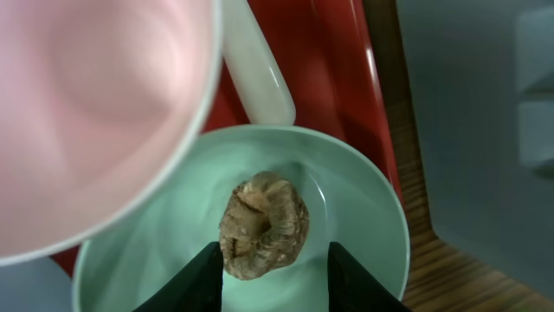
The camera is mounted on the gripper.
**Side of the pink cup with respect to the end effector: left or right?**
left

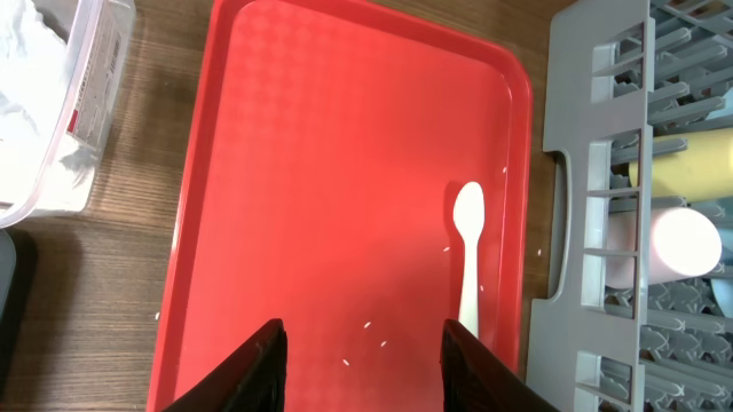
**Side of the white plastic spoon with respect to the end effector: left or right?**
right

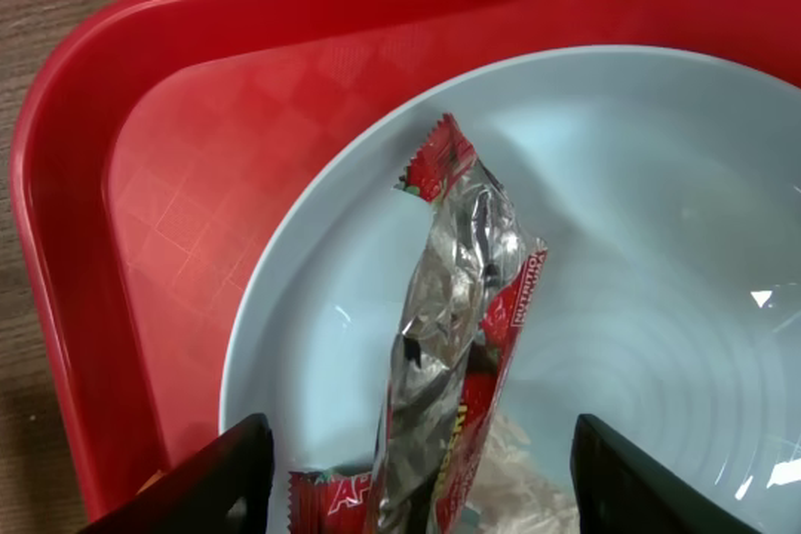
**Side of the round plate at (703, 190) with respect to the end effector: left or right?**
right

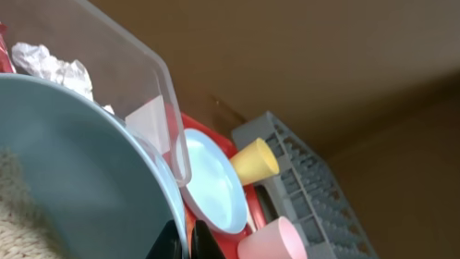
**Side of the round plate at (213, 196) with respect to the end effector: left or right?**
right

